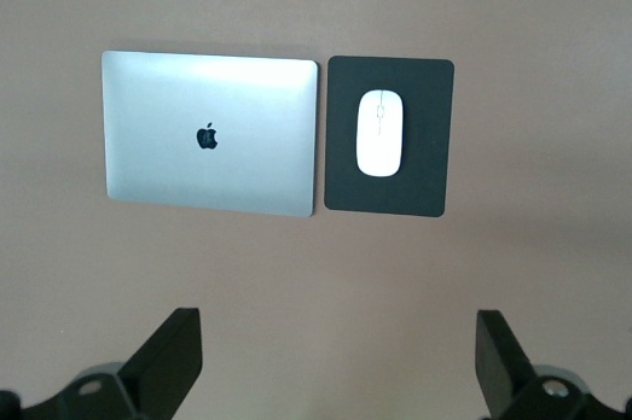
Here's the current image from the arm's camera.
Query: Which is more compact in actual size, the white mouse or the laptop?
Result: The white mouse.
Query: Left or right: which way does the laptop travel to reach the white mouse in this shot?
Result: Right.
